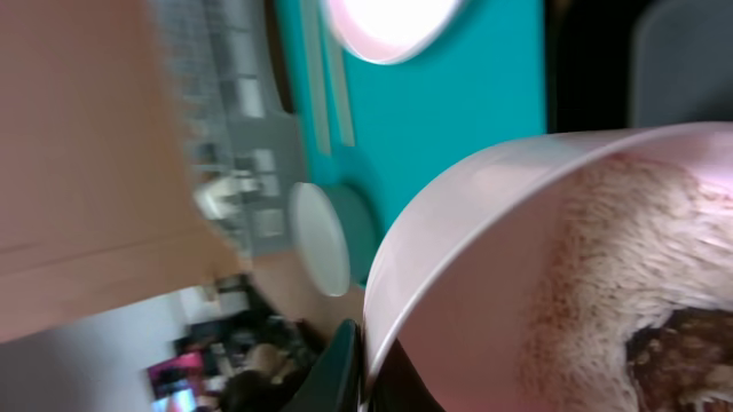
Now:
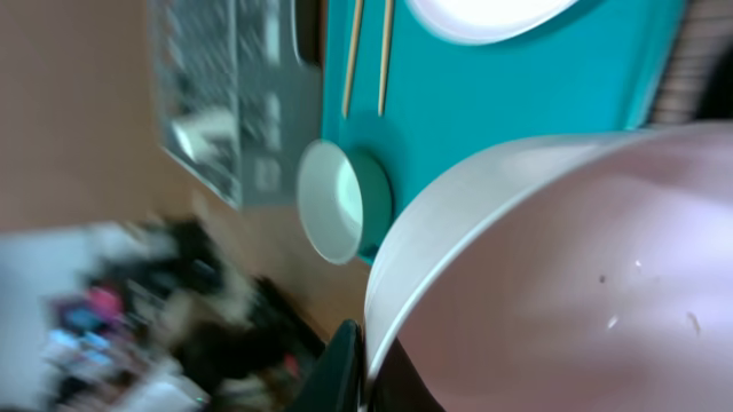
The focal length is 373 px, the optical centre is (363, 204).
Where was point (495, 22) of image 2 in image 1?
[414, 40]
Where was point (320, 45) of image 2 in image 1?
[299, 94]
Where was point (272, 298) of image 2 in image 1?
[308, 339]
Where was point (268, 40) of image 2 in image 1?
[246, 102]
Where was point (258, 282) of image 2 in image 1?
[298, 326]
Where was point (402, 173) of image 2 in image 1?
[381, 198]
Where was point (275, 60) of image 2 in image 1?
[260, 116]
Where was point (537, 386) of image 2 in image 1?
hidden
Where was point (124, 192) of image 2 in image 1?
[178, 259]
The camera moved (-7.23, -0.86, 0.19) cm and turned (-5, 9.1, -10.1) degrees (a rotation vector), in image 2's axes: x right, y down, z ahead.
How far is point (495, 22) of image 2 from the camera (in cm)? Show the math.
Match in image 1: (414, 40)
Lens distortion: small
Corrected for the turn = (414, 40) rotated by (5, -9.1, 10.1) degrees = (387, 9)
Shift in x = 387 - 495 = -108 px
Pixels from centre = 387 - 363 = 24 px
Depth = (focal length * move right - pixels from centre * move ahead) / shift = (373 * (-7.23) - 24 * 0.19) / (-108) = (-2696.79 - 4.56) / (-108) = -2701.35 / (-108) = 25.0 cm
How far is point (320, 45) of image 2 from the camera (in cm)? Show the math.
Match in image 1: (299, 94)
Lens distortion: small
Corrected for the turn = (299, 94) rotated by (5, -9.1, 10.1) degrees = (258, 37)
Shift in x = 258 - 320 = -62 px
Pixels from centre = 258 - 363 = -105 px
Depth = (focal length * move right - pixels from centre * move ahead) / shift = (373 * (-7.23) - (-105) * 0.19) / (-62) = (-2696.79 - (-19.95)) / (-62) = -2676.84 / (-62) = 43.2 cm
